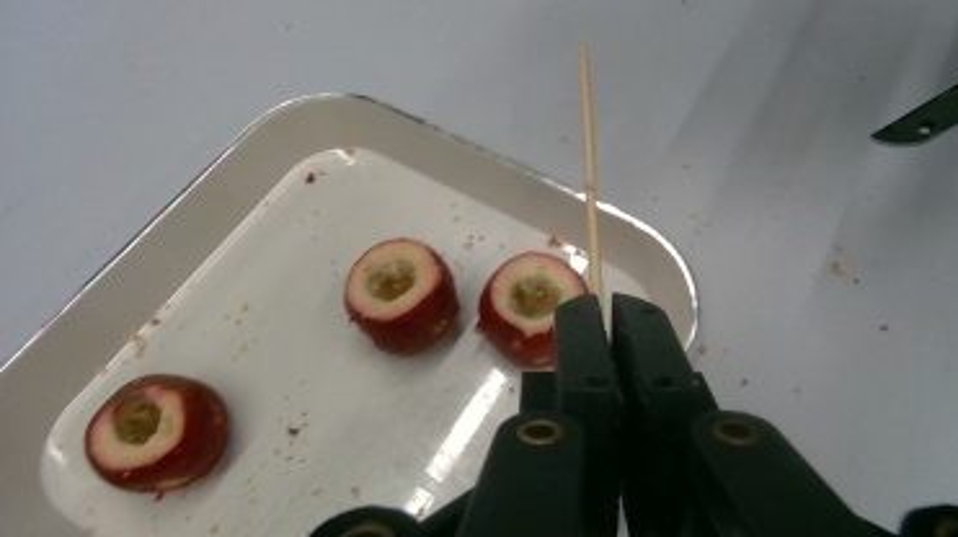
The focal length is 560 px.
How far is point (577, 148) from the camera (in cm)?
19.9
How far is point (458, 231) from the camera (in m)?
0.179
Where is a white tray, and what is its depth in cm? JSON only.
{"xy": [362, 424], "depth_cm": 15.2}
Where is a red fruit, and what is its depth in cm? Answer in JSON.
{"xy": [158, 429], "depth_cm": 13.3}
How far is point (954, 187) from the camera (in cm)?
19.5
